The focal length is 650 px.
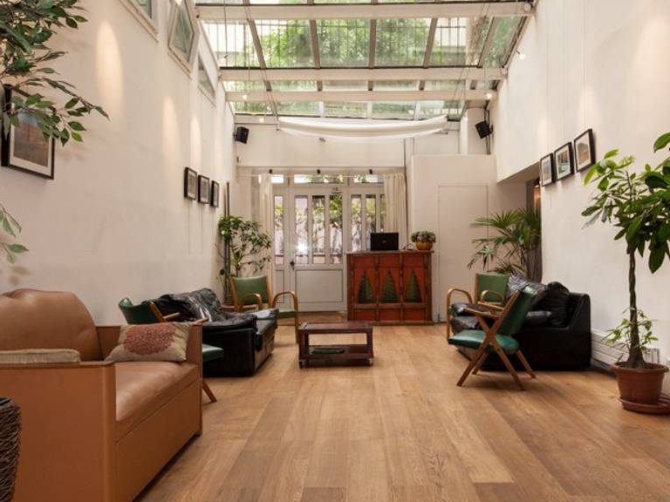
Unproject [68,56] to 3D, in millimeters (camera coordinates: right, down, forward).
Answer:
(-1765, -1298, 4313)

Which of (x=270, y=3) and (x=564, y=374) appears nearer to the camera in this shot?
(x=564, y=374)

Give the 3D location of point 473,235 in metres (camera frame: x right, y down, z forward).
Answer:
(2.26, -0.26, 10.49)

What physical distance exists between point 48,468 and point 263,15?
6.74 metres

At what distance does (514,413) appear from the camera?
461 centimetres

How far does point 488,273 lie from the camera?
30.0ft

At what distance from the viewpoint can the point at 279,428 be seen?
429 cm

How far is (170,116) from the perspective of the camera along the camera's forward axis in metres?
7.10

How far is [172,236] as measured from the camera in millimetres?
7227

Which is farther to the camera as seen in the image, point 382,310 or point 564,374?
point 382,310

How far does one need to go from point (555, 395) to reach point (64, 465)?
385cm

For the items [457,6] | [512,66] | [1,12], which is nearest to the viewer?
[1,12]

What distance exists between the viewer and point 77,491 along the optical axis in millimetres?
2632

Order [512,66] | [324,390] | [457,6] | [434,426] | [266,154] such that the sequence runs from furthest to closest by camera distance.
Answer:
1. [266,154]
2. [512,66]
3. [457,6]
4. [324,390]
5. [434,426]

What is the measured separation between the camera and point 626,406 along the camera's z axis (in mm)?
4610

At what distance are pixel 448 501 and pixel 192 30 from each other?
6841mm

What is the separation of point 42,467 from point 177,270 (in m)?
4.93

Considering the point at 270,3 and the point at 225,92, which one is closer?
the point at 270,3

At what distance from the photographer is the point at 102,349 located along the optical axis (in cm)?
411

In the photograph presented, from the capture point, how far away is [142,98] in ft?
19.9

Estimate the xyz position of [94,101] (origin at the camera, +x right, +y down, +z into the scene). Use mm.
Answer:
(-1760, -1103, 4775)

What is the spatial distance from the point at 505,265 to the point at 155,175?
5619 millimetres

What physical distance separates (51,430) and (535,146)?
7155 mm
